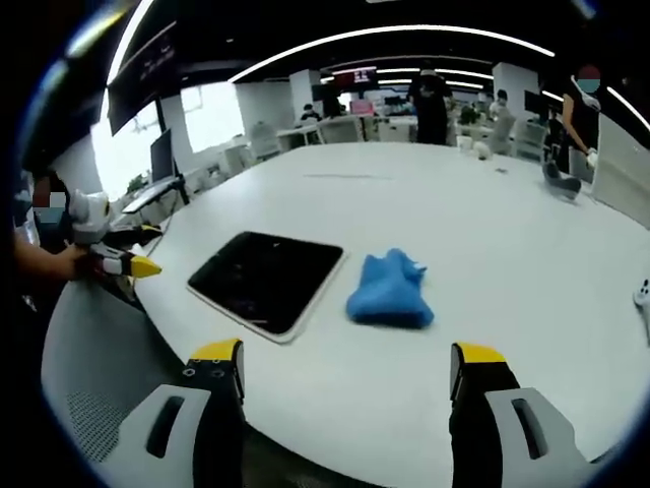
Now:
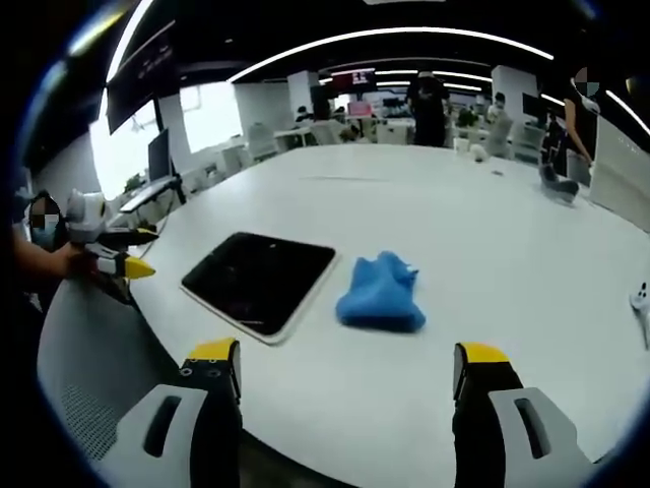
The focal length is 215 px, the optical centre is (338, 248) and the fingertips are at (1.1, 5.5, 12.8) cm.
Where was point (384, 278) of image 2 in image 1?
[393, 275]
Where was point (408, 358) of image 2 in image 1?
[417, 354]
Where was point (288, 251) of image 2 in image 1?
[295, 250]
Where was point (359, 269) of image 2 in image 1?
[368, 267]
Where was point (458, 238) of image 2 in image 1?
[463, 235]
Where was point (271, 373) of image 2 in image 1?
[279, 372]
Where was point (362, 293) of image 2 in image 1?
[371, 290]
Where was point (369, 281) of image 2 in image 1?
[378, 278]
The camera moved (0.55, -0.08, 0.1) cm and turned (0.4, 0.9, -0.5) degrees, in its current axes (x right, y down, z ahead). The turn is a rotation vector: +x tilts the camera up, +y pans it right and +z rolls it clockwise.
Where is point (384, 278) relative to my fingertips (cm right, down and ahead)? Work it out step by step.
In image 1: (393, 275)
Lens distortion: small
With the camera's turn undone = (393, 275) rotated by (-0.4, -0.9, 0.5) degrees = (389, 277)
Shift in x = 389 - 384 = 5 px, too small to triangulate
Estimated depth ≈ 21.4 cm
Right of the camera = (x - centre x) * depth / focal length = (384 - 338) * 21.4 / 215 = 4.6 cm
Down from the camera = (y - centre y) * depth / focal length = (278 - 248) * 21.4 / 215 = 3.0 cm
Offset = (right, down, depth) - fingertips = (4.6, 3.0, 21.4) - (1.1, 5.5, 12.8) = (3.5, -2.5, 8.6) cm
Between the fingers? no
